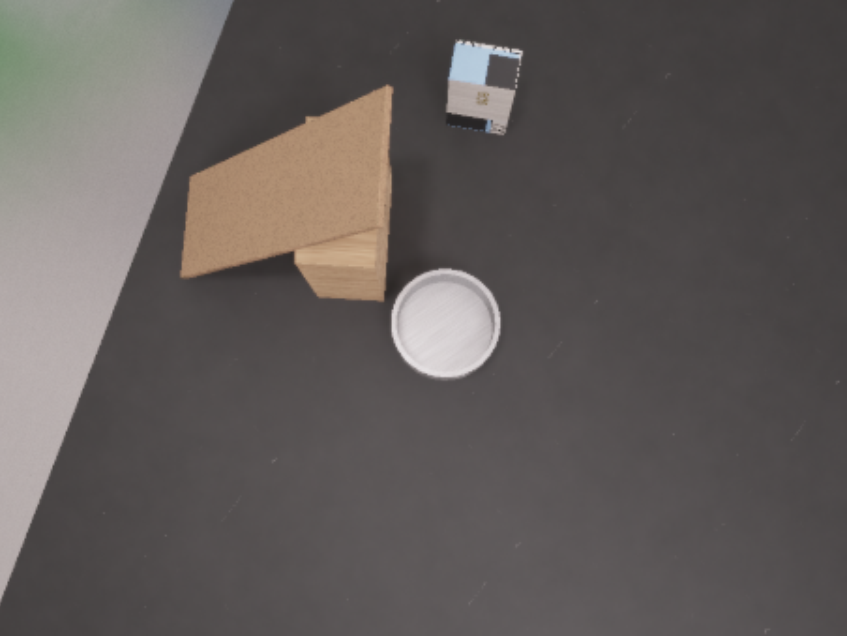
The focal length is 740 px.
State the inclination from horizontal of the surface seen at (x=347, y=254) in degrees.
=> 0
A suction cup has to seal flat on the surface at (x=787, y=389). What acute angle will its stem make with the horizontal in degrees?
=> 90
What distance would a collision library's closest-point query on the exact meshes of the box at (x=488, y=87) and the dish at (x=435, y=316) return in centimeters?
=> 10.3
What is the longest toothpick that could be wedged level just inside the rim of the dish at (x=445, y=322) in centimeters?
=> 6.2
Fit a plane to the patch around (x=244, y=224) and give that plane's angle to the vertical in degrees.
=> 45
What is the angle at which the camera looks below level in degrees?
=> 80
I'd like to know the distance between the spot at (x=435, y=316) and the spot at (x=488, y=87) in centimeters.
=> 14.3
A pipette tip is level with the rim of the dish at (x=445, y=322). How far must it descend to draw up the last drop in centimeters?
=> 2.2
